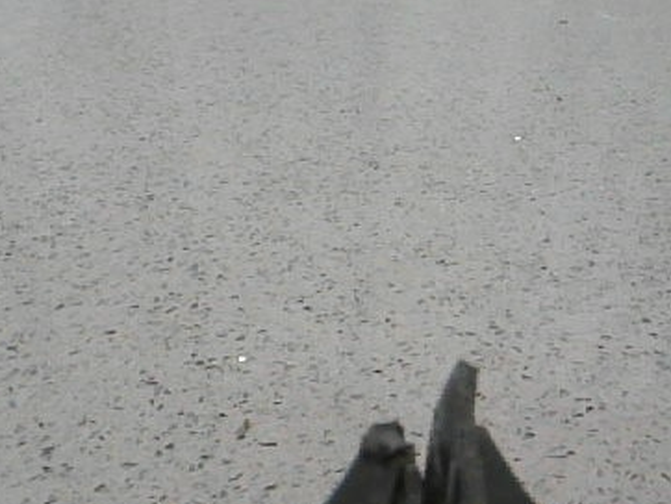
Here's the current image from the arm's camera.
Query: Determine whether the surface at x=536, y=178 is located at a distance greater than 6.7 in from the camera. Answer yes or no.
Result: Yes
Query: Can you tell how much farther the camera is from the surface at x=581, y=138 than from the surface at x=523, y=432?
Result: 6.9 in
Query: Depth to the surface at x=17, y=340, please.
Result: 10.1 in
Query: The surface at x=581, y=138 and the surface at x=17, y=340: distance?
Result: 9.7 in
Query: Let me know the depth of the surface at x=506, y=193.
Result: 13.4 in
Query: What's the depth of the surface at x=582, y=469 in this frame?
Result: 8.1 in
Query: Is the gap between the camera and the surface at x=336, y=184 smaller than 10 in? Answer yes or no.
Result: No
